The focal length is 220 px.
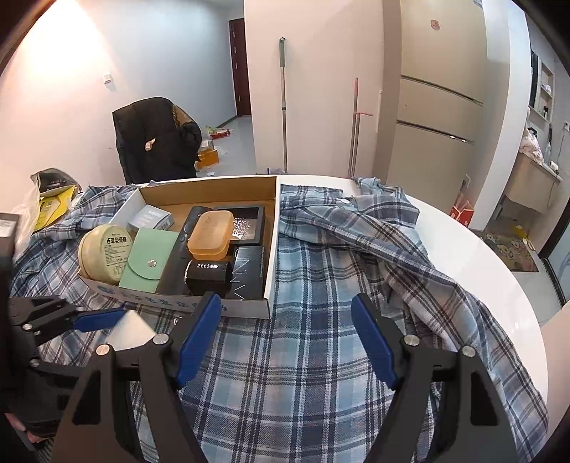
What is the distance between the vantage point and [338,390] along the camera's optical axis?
5.44 inches

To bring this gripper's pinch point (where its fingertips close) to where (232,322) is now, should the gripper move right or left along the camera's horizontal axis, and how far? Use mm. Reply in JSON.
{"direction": "left", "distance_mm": 49}

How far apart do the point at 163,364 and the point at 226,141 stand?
313.8 centimetres

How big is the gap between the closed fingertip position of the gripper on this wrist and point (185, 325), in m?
0.06

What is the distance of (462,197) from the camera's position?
3.752 ft

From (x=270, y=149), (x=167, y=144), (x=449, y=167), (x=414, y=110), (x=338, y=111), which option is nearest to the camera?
(x=414, y=110)

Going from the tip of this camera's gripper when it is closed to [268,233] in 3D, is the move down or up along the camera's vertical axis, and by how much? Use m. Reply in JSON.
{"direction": "up", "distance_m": 0.042}

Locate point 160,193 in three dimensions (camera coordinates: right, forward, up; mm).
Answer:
(-198, 307, 71)

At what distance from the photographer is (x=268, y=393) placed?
14.0 centimetres

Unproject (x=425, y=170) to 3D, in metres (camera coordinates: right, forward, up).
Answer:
(0.803, 1.017, 0.383)

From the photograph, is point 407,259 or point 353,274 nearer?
point 407,259

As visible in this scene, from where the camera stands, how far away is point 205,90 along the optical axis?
2631 millimetres

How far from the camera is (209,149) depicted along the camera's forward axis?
2041 mm

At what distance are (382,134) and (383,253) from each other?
133.6 centimetres

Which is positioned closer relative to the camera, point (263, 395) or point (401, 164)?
point (263, 395)

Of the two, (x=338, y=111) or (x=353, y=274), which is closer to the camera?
(x=353, y=274)

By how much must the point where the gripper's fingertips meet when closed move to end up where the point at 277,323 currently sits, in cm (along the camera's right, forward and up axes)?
(-0.7, 5.8, -4.0)

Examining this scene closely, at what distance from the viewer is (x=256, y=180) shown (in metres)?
0.29

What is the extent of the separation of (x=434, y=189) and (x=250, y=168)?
1.63 meters

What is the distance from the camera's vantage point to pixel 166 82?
182.2cm

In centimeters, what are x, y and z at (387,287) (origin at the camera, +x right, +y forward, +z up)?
(10.4, 20.0, -5.0)

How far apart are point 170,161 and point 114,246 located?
133.4cm

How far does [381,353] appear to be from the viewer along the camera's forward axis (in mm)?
70

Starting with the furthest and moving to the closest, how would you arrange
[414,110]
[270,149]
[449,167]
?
[270,149]
[449,167]
[414,110]

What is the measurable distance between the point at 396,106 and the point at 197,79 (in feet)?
9.35

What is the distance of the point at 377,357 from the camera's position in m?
0.07

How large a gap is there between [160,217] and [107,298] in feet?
0.44
